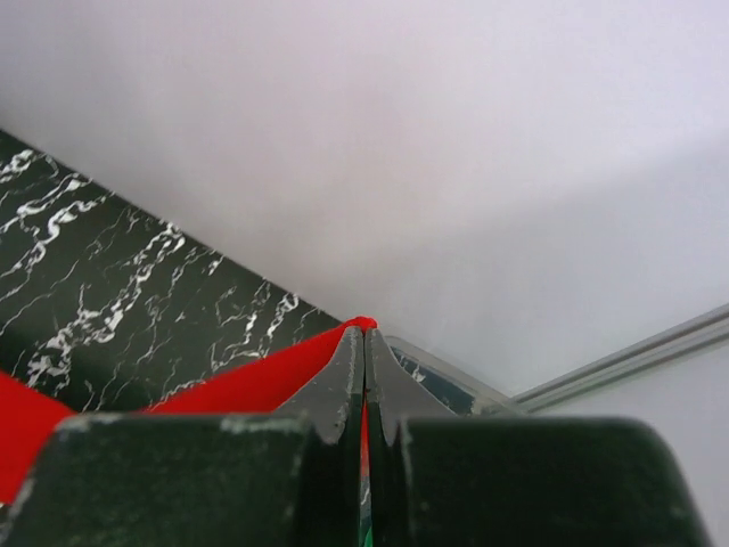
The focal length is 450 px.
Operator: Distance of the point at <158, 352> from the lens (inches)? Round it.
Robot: 24
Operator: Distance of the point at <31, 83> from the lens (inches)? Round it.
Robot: 23
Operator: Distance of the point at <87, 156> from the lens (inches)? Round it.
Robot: 26
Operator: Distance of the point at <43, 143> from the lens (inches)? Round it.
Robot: 26
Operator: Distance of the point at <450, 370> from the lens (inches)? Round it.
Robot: 30
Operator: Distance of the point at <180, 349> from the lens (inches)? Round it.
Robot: 25
